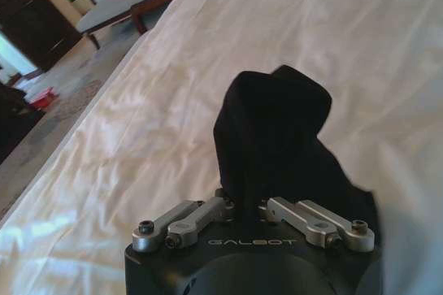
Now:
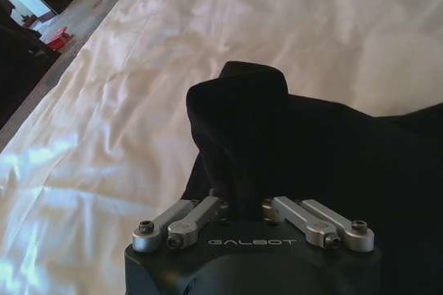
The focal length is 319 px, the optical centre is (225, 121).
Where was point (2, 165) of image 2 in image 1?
[6, 237]
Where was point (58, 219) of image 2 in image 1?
[62, 285]
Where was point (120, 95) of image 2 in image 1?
[112, 180]
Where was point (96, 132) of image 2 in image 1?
[93, 210]
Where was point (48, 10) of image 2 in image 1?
[34, 69]
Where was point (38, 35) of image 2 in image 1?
[23, 94]
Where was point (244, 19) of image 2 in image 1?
[208, 121]
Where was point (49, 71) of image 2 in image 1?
[33, 129]
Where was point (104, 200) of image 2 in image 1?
[100, 268]
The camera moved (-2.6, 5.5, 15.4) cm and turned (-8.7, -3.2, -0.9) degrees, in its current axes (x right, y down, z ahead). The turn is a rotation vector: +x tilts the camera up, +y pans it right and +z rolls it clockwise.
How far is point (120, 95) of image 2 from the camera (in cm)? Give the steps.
In image 1: (112, 180)
Lens distortion: small
With the camera's turn undone = (112, 180) rotated by (8.7, 3.2, 0.9) degrees = (133, 129)
Parallax in y = 129 − 95 = 34 px
Pixels from centre = 129 − 121 = 8 px
Depth = (focal length × move down − pixels from centre × move ahead) ÷ parallax = (319 × 5.5 − 8 × 15.4) ÷ 34 = (1754.5 − 123.2) ÷ 34 = 1631.3 ÷ 34 = 48.0 cm
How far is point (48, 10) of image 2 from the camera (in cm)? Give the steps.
In image 1: (34, 69)
Lens distortion: small
With the camera's turn undone = (34, 69) rotated by (8.7, 3.2, 0.9) degrees = (52, 17)
Parallax in y = 17 − 10 = 7 px, too small to triangulate
Depth by eye ≈ 428.8 cm
